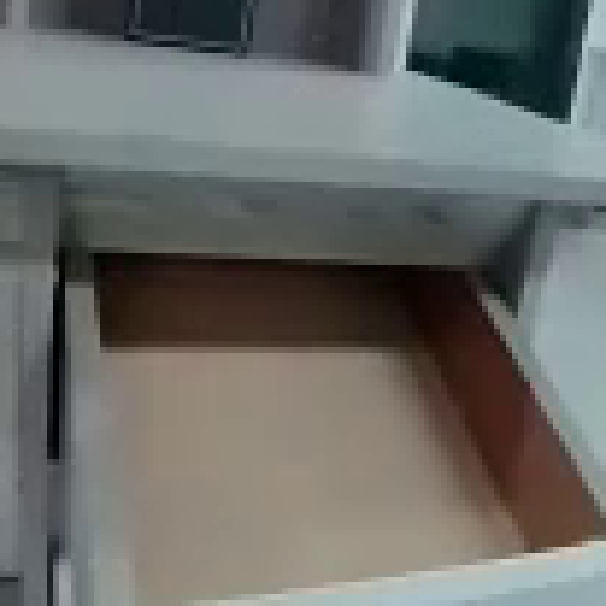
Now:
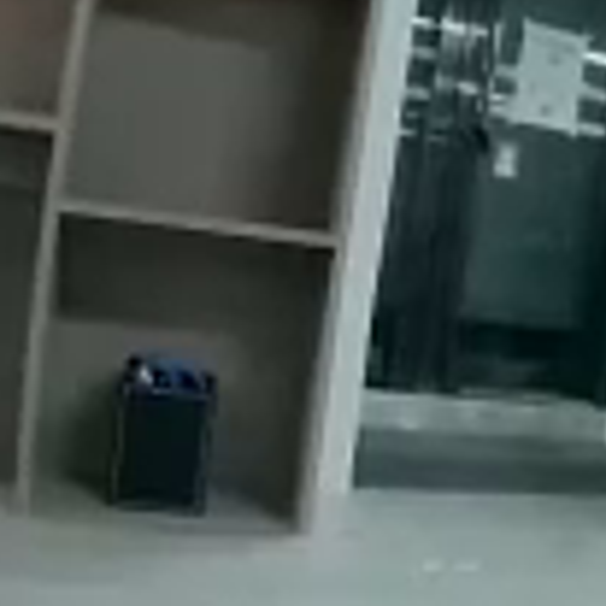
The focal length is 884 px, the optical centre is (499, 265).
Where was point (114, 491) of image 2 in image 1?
[137, 20]
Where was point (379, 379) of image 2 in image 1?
hidden
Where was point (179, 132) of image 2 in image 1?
out of view
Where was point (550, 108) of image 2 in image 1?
out of view
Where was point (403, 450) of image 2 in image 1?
hidden
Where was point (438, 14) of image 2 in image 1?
out of view
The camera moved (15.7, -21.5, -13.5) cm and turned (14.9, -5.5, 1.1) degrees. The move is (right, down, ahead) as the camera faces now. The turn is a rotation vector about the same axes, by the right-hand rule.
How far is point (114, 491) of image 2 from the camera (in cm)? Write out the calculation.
Match in image 1: (137, 20)
Lens distortion: too large to triangulate
Depth ≈ 75.7 cm
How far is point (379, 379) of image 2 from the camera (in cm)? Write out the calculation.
Match in image 1: hidden, so can't triangulate
Depth ≈ 379.3 cm
